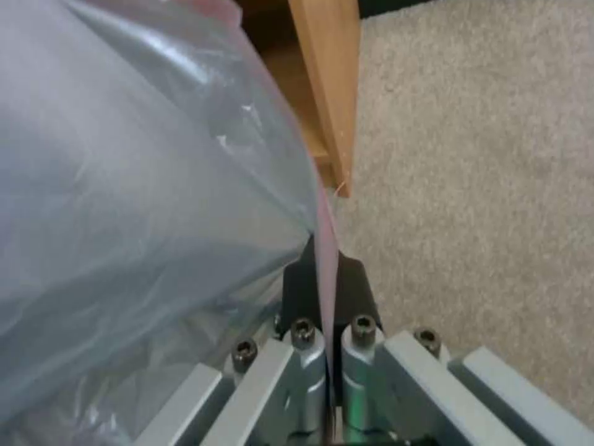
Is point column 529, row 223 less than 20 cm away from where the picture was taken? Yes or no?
No.
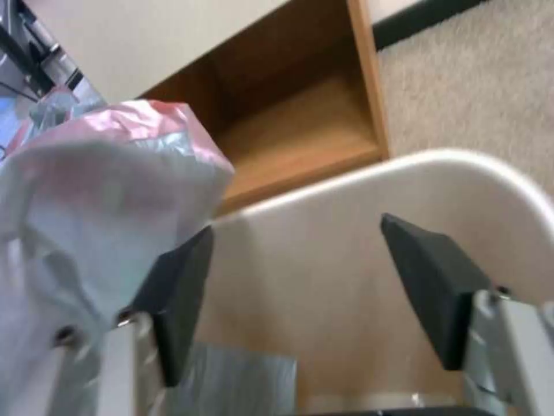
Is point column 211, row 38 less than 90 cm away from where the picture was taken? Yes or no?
Yes.
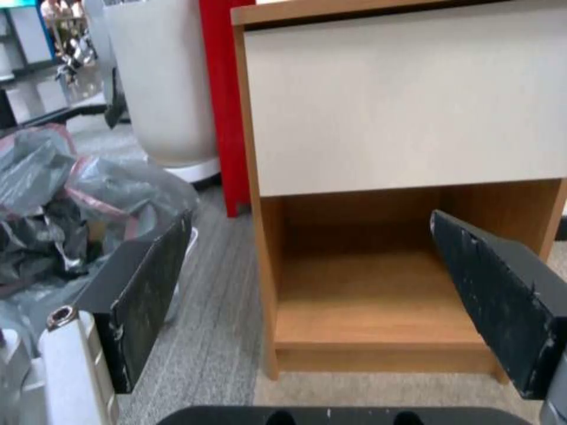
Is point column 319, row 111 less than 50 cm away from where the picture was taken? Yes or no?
Yes.
